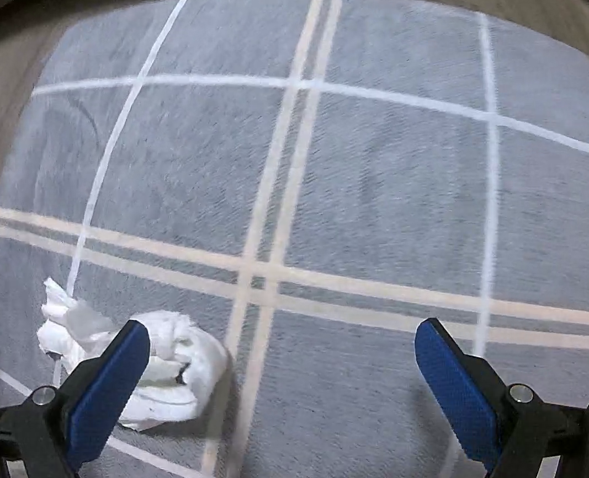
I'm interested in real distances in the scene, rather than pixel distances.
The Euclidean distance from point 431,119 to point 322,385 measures 164 millimetres.
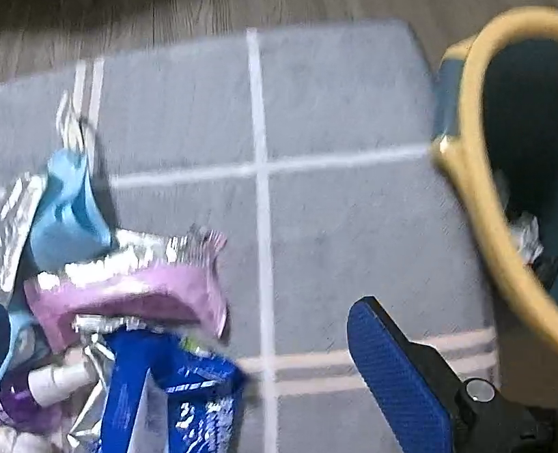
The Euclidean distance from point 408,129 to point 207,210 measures 141 millimetres.
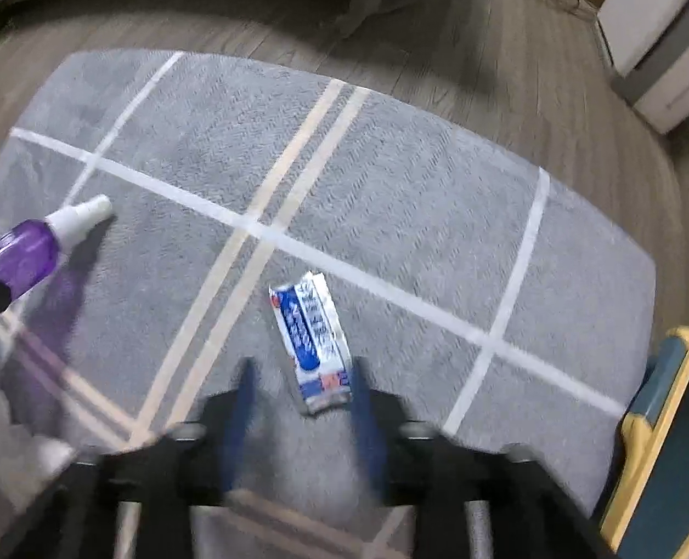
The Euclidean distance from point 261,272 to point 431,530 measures 127 millimetres.
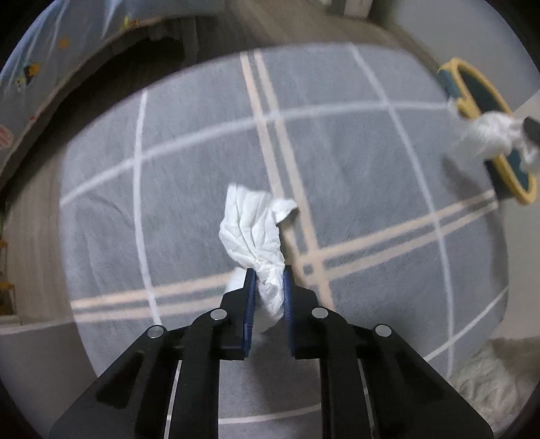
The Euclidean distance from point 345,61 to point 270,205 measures 192 millimetres.
